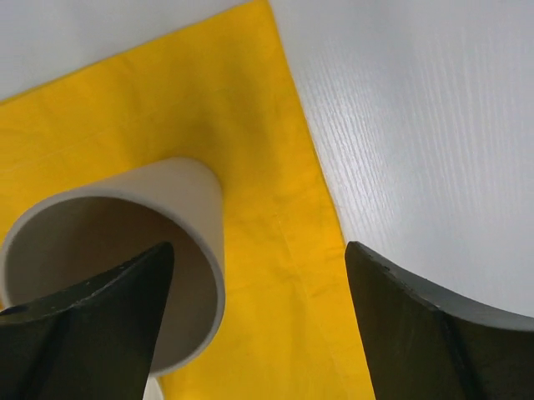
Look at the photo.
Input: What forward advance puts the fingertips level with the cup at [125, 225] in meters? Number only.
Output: 0.043
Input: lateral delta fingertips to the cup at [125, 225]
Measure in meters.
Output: 0.087 to the left
